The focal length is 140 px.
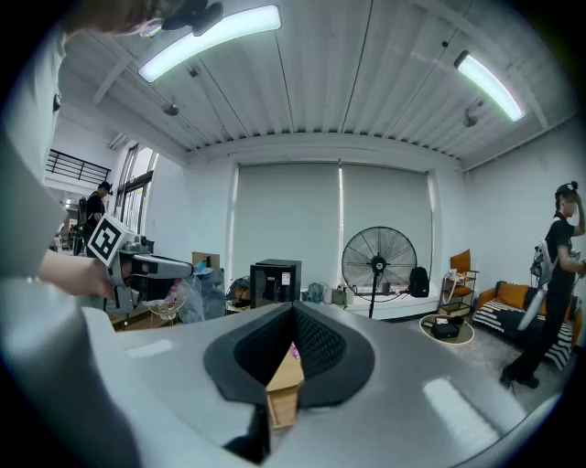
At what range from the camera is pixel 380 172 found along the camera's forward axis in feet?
6.438

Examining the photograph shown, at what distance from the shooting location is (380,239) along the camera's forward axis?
126.3 cm

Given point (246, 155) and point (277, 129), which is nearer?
point (277, 129)

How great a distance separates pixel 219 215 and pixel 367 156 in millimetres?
2501

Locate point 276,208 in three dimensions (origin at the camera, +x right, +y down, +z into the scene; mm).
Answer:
(-260, -363, 2090)

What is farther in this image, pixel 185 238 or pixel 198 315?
pixel 185 238

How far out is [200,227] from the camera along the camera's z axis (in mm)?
2020

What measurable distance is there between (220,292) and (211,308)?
272mm

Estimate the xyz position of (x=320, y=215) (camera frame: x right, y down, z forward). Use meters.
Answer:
(0.403, -0.258, 2.032)

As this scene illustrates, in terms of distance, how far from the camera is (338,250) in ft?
6.571

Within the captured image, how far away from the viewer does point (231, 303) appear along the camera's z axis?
150.2cm

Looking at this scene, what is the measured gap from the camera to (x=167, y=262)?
0.181 m

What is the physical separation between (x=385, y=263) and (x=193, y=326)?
155.6 cm

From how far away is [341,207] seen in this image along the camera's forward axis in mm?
2013

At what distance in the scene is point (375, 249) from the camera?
1.298 m

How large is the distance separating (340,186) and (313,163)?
0.576m

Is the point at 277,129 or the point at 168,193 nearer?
the point at 277,129

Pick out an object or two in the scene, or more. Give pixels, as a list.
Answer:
- drawer (282, 399)
